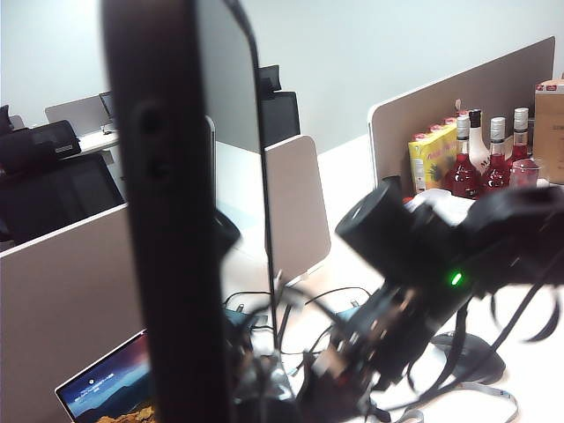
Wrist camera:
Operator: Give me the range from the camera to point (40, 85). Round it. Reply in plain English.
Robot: Point (40, 85) sits about 3.3 meters away.
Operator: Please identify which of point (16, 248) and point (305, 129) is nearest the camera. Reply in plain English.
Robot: Point (16, 248) sits closer.
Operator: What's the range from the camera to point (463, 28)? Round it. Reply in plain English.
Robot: 2.2 meters, roughly.
